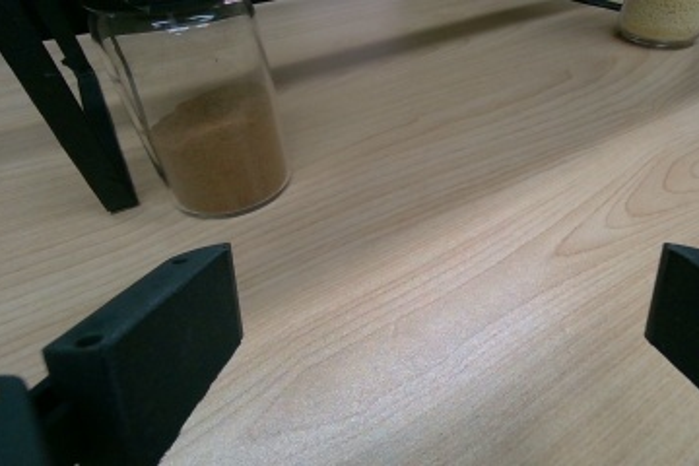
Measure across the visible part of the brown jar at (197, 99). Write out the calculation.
Physical span ~ 4.6 cm
Opposite edges: (132, 118), (270, 80)
Span in the image = sqrt((270 - 132)**2 + (118 - 80)**2) = 143 px
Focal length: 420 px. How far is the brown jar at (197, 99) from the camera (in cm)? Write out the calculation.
Distance from the camera = focal length * physical span / span in the image = 420 * 4.6 / 143 = 13.5 cm
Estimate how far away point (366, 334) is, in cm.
11.6
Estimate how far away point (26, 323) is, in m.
0.12
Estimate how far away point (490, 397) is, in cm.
10.1
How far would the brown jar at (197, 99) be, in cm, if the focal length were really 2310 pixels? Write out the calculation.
Distance from the camera = focal length * physical span / span in the image = 2310 * 4.6 / 143 = 74.3 cm
